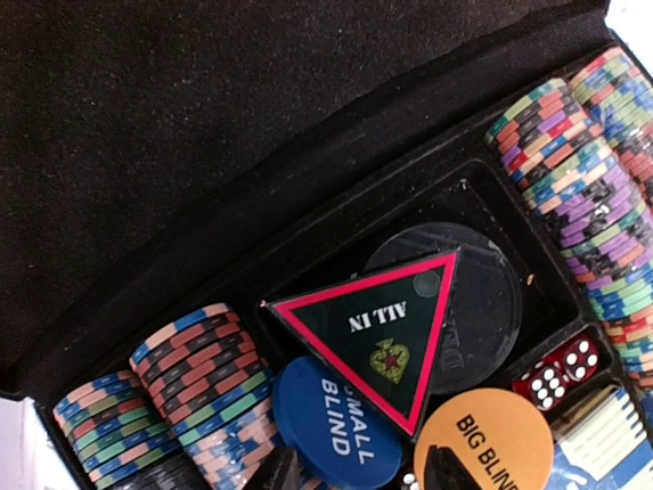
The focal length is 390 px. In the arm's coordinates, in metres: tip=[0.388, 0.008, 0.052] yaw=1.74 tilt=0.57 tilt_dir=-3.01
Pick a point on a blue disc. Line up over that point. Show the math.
Blue disc: at (348, 444)
Going straight down, the gripper lands at: (361, 447)
Error right in the image ≈ -0.004 m
Error up in the image ≈ 0.001 m
Image right, in the arm's axes = (cos(yaw), sin(yaw)) = (cos(1.74), sin(1.74)) = (-0.168, 0.986)
Image up, in the arm's axes = (-sin(yaw), cos(yaw)) = (-0.986, -0.168)
Move = error right × image right + error up × image up = -0.004 × (-0.168, 0.986) + 0.001 × (-0.986, -0.168) = (0.000, -0.004) m
New position = tip + move = (0.388, 0.008) + (0.000, -0.004) = (0.388, 0.004) m
Length of the move = √(0.000² + (-0.004)²) = 0.004 m
Lined up to begin with (within 0.02 m)? 0.004 < 0.02, so yes
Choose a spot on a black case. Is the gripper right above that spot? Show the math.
Black case: at (399, 160)
Going straight down, the gripper lands at: (361, 447)
Error right in the image ≈ 0.012 m
Error up in the image ≈ 0.085 m
Image right, in the arm's axes = (cos(yaw), sin(yaw)) = (cos(1.74), sin(1.74)) = (-0.168, 0.986)
Image up, in the arm's axes = (-sin(yaw), cos(yaw)) = (-0.986, -0.168)
Move = error right × image right + error up × image up = 0.012 × (-0.168, 0.986) + 0.085 × (-0.986, -0.168) = (-0.086, -0.002) m
New position = tip + move = (0.388, 0.008) + (-0.086, -0.002) = (0.302, 0.006) m
Length of the move = √((-0.086)² + (-0.002)²) = 0.086 m
Lined up (within 0.02 m)? 0.086 ≥ 0.02, so no
